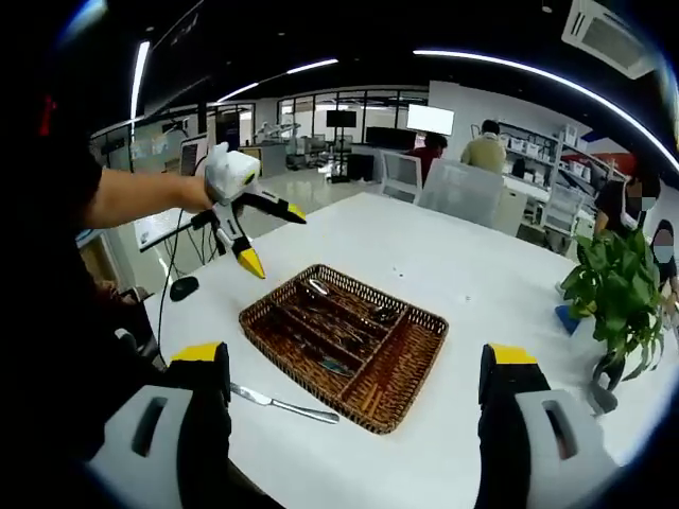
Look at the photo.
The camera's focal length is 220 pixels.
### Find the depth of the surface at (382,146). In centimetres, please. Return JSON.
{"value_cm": 470.4}

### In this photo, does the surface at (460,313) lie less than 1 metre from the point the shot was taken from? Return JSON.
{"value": true}

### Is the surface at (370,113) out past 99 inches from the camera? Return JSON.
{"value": true}

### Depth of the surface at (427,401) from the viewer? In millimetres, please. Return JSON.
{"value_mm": 302}

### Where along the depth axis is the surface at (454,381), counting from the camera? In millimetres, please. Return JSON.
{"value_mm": 331}

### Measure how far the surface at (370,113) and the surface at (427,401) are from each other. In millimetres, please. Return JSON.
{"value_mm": 6388}

